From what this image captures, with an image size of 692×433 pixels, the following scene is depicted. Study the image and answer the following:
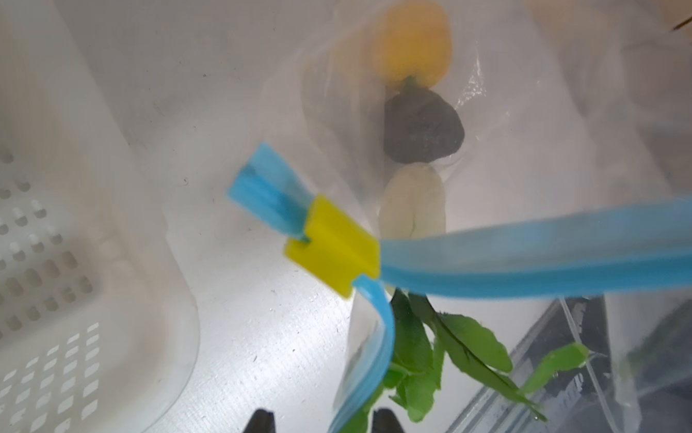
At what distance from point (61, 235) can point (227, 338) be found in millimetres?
121

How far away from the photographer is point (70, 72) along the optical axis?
0.118 m

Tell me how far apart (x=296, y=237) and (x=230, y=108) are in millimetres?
189

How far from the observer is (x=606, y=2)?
0.498 m

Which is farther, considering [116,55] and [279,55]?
[279,55]

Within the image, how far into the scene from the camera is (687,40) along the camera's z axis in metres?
0.508

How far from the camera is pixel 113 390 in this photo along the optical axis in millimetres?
136

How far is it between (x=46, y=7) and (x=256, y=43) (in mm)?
155

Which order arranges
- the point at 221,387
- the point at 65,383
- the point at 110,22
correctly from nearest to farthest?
the point at 65,383, the point at 110,22, the point at 221,387

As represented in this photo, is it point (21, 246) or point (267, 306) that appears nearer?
point (21, 246)

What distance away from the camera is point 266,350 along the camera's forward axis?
0.843 feet

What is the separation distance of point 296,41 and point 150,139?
0.130 m

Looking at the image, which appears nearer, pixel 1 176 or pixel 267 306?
pixel 1 176

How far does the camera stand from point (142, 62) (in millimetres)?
219

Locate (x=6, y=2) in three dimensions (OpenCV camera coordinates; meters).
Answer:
(-0.113, -0.066, 0.110)

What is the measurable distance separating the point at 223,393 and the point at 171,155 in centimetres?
16.2

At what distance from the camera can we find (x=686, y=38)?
0.509m

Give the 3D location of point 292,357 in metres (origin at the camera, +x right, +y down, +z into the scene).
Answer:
(-0.043, 0.105, 0.267)

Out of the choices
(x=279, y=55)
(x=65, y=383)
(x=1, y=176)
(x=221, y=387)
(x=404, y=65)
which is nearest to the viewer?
(x=65, y=383)

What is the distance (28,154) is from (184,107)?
0.300 feet

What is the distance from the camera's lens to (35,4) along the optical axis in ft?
0.374

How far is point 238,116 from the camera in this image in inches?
9.80

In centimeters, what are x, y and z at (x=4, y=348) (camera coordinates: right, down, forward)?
(-19.5, 7.0, 18.0)
